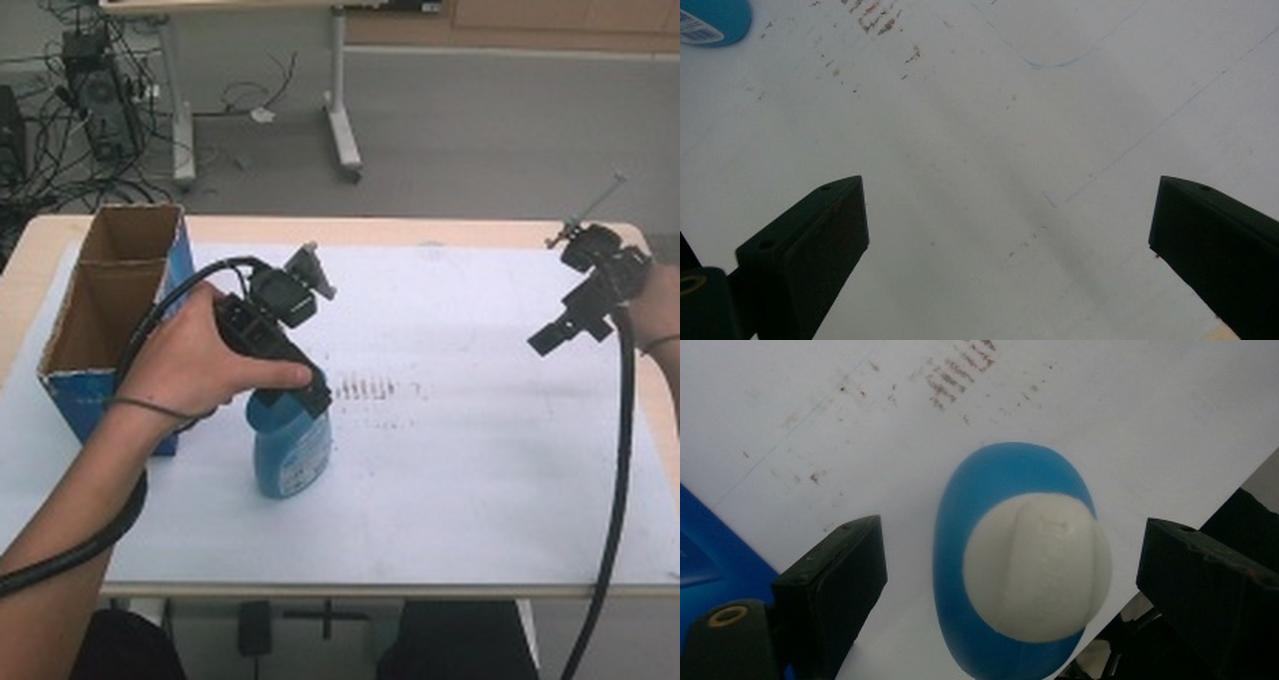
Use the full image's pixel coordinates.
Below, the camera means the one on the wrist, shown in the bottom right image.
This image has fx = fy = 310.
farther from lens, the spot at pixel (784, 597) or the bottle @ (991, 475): bottle @ (991, 475)
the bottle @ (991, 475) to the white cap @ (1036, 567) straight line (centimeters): 4
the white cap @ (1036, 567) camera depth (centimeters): 6
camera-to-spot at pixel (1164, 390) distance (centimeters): 26
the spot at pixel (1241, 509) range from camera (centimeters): 37
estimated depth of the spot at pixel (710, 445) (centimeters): 25
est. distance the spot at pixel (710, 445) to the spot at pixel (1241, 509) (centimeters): 55
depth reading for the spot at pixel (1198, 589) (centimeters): 7
